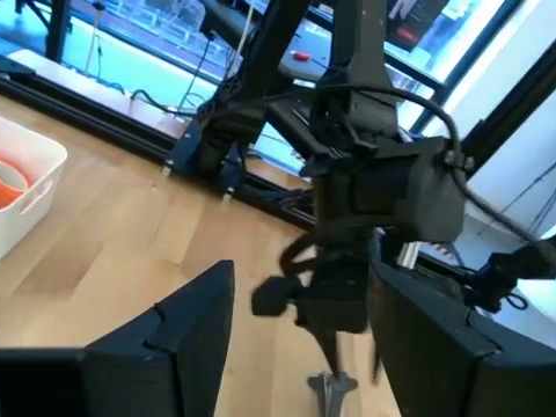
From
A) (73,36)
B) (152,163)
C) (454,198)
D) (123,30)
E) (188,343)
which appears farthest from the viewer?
(123,30)

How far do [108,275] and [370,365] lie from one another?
353mm

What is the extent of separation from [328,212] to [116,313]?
246 millimetres

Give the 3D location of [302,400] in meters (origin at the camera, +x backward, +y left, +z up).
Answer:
(-0.415, -0.027, -0.214)

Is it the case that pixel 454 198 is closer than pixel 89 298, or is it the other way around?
pixel 454 198

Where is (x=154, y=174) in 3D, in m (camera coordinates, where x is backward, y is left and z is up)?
(-0.593, 0.198, 0.054)

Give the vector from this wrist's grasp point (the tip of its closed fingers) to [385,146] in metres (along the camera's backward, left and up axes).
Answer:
(-0.189, -0.078, 0.069)

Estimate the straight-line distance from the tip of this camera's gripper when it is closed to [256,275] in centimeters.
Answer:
43.0

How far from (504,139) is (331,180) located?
377 mm

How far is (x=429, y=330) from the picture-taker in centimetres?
7.2

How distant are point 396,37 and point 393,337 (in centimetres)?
127.1

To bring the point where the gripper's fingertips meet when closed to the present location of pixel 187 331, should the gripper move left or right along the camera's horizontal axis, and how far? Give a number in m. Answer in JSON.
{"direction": "left", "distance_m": 0.022}

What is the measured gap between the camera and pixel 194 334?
6.6cm

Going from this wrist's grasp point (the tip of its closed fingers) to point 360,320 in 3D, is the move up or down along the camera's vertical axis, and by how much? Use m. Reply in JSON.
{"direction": "down", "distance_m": 0.065}

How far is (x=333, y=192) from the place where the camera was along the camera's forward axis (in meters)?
0.32

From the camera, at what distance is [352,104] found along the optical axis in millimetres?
323

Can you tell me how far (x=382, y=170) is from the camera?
28.1cm

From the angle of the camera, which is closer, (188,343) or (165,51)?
(188,343)

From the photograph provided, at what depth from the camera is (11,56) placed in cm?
63.0

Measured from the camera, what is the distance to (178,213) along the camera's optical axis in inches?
21.59

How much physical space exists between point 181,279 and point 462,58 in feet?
11.29

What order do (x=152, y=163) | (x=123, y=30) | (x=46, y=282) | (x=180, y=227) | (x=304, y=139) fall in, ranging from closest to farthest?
(x=46, y=282)
(x=180, y=227)
(x=152, y=163)
(x=304, y=139)
(x=123, y=30)

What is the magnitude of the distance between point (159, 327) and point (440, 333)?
0.166 ft

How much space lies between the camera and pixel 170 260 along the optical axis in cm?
47.6

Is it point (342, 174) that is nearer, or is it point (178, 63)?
point (342, 174)

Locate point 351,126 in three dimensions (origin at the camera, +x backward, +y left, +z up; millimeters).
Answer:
(-311, -60, 67)

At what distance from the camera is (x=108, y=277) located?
1.358 feet
